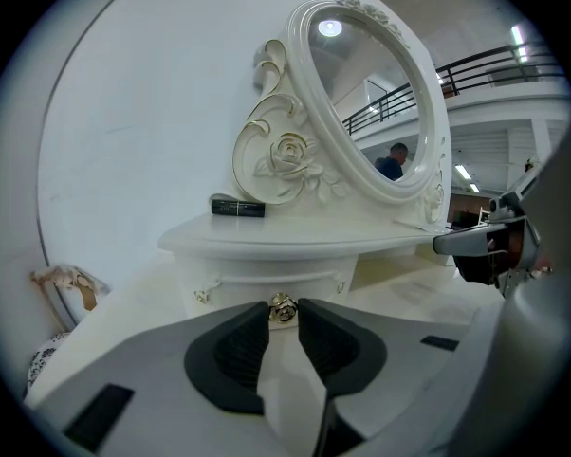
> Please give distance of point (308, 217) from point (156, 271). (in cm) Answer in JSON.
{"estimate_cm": 27.2}
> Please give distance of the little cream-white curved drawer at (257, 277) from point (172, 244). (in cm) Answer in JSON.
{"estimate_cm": 6.8}
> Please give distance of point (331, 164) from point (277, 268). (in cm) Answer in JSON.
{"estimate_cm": 20.6}
